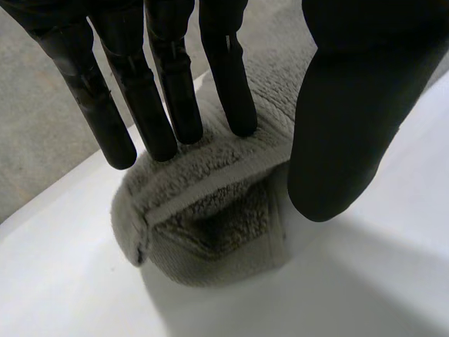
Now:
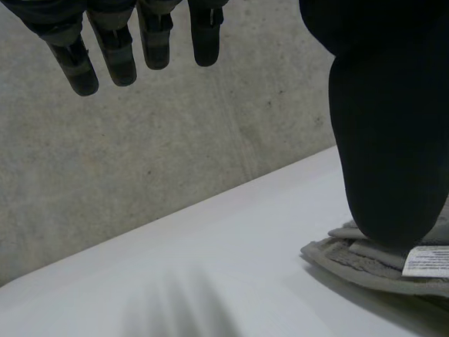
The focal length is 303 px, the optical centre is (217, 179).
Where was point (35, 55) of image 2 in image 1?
out of view
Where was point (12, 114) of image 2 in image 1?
out of view
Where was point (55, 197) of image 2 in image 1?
[18, 122]
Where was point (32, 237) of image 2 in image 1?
[11, 171]
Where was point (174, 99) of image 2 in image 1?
out of view
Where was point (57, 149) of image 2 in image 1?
out of view
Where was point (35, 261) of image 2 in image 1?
[24, 194]
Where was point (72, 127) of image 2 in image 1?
[6, 37]
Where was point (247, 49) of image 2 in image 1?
out of view
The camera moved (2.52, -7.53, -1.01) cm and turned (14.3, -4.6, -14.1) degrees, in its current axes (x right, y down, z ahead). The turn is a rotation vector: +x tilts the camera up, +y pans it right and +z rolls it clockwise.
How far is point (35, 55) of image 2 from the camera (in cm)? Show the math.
Same point in image 1: out of view, so can't triangulate
Depth ≈ 55.1 cm
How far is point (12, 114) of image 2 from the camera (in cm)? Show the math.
Same point in image 1: out of view, so can't triangulate
Depth ≈ 55.3 cm
